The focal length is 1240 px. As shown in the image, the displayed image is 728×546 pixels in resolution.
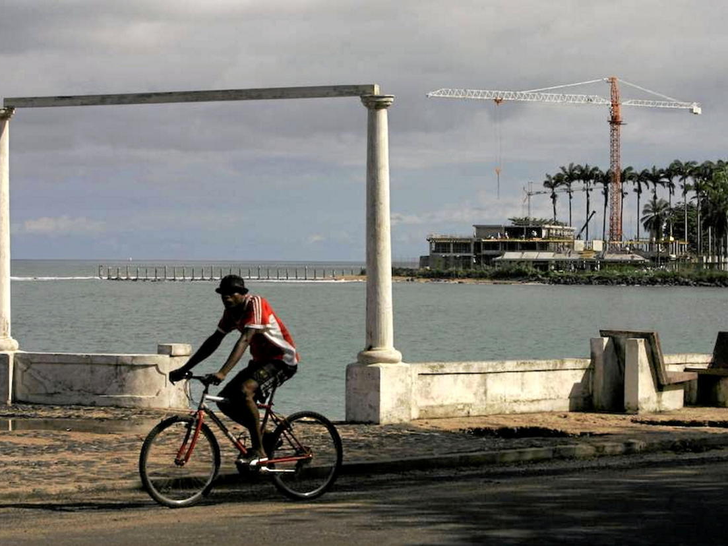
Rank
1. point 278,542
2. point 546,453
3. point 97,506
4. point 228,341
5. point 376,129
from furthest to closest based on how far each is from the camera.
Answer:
point 228,341 > point 376,129 > point 546,453 > point 97,506 > point 278,542

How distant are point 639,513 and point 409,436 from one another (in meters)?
5.08

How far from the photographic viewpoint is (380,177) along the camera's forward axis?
15554 mm

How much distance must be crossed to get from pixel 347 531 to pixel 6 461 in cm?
489

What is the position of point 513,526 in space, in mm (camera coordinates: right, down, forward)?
(1055, 1791, 8762)

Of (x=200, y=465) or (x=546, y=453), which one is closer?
(x=200, y=465)

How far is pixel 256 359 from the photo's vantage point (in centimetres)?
1007

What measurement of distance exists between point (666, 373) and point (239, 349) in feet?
31.6

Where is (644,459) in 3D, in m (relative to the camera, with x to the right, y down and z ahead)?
(2.94, 1.96, 13.01)

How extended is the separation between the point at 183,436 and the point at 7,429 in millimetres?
5140

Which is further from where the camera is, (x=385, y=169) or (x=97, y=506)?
(x=385, y=169)

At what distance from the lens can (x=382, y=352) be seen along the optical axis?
606 inches

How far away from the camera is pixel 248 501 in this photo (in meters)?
10.4

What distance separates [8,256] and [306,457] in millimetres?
8397

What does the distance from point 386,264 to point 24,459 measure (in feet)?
17.3

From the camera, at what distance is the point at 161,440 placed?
9.99 metres

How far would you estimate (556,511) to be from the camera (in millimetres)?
9402

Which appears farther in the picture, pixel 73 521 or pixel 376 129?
pixel 376 129

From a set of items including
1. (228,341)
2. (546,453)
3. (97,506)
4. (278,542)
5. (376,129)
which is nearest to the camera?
(278,542)

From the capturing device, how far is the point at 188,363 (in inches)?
391

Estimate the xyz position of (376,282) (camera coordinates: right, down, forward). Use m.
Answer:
(0.16, 0.12, 15.48)

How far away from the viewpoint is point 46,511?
9.85 meters

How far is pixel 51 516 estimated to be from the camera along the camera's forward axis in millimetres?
9578
